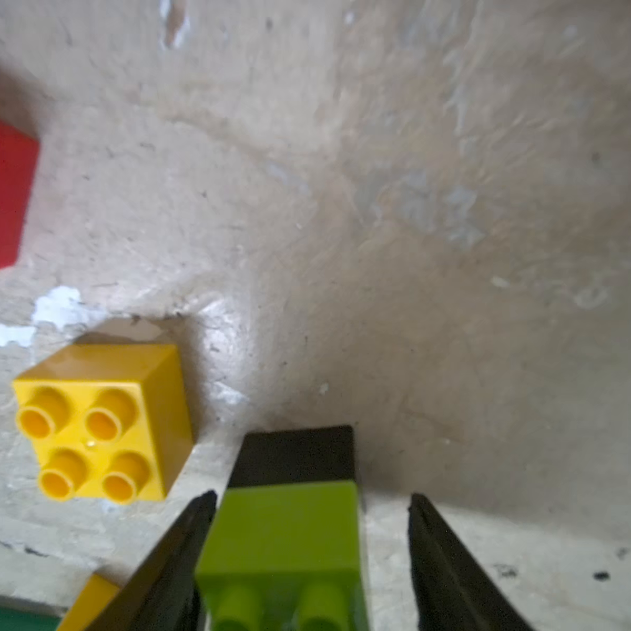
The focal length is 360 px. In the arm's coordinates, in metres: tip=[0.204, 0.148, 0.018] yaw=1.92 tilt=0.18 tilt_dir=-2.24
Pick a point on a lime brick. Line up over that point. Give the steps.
Lime brick: at (283, 537)
Going straight down, the gripper lands at: (311, 481)
Offset right in the picture ≈ -0.003 m
Offset up in the picture ≈ 0.016 m (measured parallel to the ground, though from here the point appears below the landing spot)
Picture right, in the arm's axes = (cos(yaw), sin(yaw)) = (cos(1.92), sin(1.92)) = (-0.342, 0.940)
Picture up, in the arm's axes = (-sin(yaw), cos(yaw)) = (-0.940, -0.342)
Move = offset right · picture right + offset up · picture up = -0.003 · (-0.342, 0.940) + 0.016 · (-0.940, -0.342) = (-0.014, -0.008) m
Target = tip + move = (0.204, 0.148) + (-0.014, -0.008) = (0.190, 0.140) m
Length of the move = √((-0.014)² + (-0.008)²) = 0.016 m
Lined up already (within 0.02 m)? 0.016 < 0.02, so yes
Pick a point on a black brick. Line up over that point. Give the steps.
Black brick: at (296, 456)
Going straight down, the gripper lands at: (311, 481)
Offset right in the picture ≈ -0.002 m
Offset up in the picture ≈ 0.017 m
Picture right, in the arm's axes = (cos(yaw), sin(yaw)) = (cos(1.92), sin(1.92)) = (-0.342, 0.940)
Picture up, in the arm's axes = (-sin(yaw), cos(yaw)) = (-0.940, -0.342)
Move = offset right · picture right + offset up · picture up = -0.002 · (-0.342, 0.940) + 0.017 · (-0.940, -0.342) = (-0.015, -0.008) m
Target = tip + move = (0.204, 0.148) + (-0.015, -0.008) = (0.189, 0.140) m
Length of the move = √((-0.015)² + (-0.008)²) = 0.017 m
Lined up already (within 0.02 m)? 0.017 < 0.02, so yes
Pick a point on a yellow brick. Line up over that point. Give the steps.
Yellow brick: at (101, 424)
Going straight down, the gripper lands at: (311, 481)
Offset right in the picture ≈ -0.046 m
Offset up in the picture ≈ 0.029 m
Picture right, in the arm's axes = (cos(yaw), sin(yaw)) = (cos(1.92), sin(1.92)) = (-0.342, 0.940)
Picture up, in the arm's axes = (-sin(yaw), cos(yaw)) = (-0.940, -0.342)
Move = offset right · picture right + offset up · picture up = -0.046 · (-0.342, 0.940) + 0.029 · (-0.940, -0.342) = (-0.012, -0.053) m
Target = tip + move = (0.204, 0.148) + (-0.012, -0.053) = (0.192, 0.095) m
Length of the move = √((-0.012)² + (-0.053)²) = 0.054 m
Lined up already (within 0.02 m)? 0.054 ≥ 0.02, so no
